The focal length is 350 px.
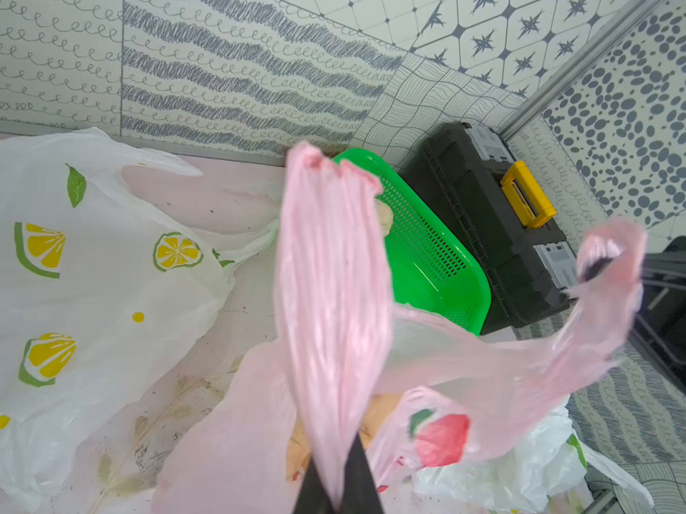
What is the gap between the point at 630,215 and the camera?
0.668 metres

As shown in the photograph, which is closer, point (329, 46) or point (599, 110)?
point (329, 46)

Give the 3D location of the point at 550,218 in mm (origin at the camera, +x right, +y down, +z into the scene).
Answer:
(395, -70, 666)

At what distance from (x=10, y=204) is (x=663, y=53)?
3.325ft

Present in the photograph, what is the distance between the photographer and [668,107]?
2.019 ft

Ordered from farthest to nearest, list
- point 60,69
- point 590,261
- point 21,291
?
1. point 60,69
2. point 21,291
3. point 590,261

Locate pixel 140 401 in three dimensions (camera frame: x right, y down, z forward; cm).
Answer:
(-23.0, 15.3, 39.6)

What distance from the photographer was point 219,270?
1.503 ft

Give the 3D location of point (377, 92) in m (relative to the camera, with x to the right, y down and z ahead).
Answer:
(0.064, -0.287, 0.636)

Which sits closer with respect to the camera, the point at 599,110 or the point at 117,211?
the point at 117,211

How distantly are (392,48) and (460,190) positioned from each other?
0.960ft

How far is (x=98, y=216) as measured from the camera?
430 mm

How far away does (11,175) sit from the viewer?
1.214 ft

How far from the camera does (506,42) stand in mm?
631

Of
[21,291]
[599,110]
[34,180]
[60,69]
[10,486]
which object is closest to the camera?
[10,486]

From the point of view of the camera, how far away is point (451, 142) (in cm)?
72.6

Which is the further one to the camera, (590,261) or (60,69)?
(60,69)

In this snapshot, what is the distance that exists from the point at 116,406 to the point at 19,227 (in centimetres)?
21.7

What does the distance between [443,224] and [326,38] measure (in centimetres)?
40.9

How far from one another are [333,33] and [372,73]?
4.27 inches

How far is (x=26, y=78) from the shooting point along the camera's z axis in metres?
0.438

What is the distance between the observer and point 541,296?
59.6 cm

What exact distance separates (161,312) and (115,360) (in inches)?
2.44
